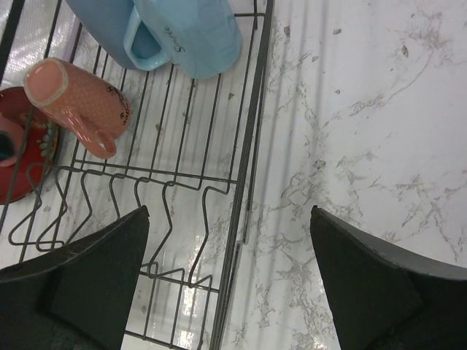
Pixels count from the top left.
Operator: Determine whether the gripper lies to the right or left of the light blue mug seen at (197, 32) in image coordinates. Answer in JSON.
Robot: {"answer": "right"}
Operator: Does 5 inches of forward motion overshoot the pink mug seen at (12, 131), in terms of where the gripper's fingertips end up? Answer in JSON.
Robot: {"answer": false}
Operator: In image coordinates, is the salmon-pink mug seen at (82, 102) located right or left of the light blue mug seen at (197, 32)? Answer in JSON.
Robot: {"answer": "left"}
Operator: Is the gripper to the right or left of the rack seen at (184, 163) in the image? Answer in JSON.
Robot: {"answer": "right"}
